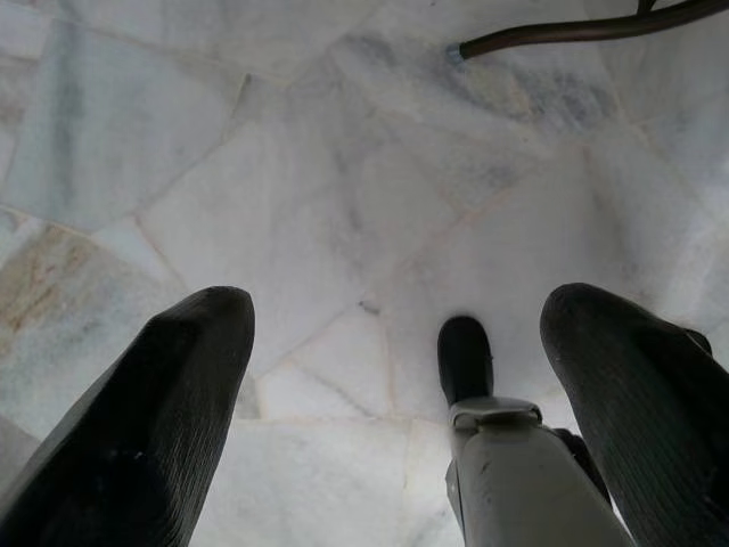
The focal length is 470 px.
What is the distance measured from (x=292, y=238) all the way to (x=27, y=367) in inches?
18.07

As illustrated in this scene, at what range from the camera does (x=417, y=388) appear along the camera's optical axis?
646mm

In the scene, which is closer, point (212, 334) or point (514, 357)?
point (212, 334)

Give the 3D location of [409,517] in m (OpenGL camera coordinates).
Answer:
(0.056, -0.343, -0.644)

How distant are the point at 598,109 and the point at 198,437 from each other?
70.0 centimetres

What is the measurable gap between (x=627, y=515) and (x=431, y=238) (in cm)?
58.3

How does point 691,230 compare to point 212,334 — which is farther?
point 691,230

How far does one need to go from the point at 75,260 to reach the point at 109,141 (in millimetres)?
187

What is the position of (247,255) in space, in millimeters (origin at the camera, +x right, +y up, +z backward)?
(-176, 23, -676)

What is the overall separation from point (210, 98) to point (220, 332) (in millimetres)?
695

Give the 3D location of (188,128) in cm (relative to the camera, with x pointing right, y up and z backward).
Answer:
(-26.9, 21.3, -68.9)

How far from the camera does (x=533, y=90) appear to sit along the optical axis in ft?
2.099

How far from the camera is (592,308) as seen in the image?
0.088 meters

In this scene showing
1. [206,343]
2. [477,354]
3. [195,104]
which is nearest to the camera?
[206,343]

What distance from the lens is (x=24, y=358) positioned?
0.710 metres

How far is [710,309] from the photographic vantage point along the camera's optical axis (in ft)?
2.024

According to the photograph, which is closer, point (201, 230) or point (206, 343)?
point (206, 343)

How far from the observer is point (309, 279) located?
0.665 meters

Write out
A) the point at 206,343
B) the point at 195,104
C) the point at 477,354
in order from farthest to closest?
the point at 195,104
the point at 477,354
the point at 206,343

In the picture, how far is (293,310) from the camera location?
0.667m

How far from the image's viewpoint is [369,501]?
0.650m

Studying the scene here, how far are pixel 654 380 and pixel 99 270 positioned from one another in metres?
0.774

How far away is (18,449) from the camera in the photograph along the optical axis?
0.708 meters
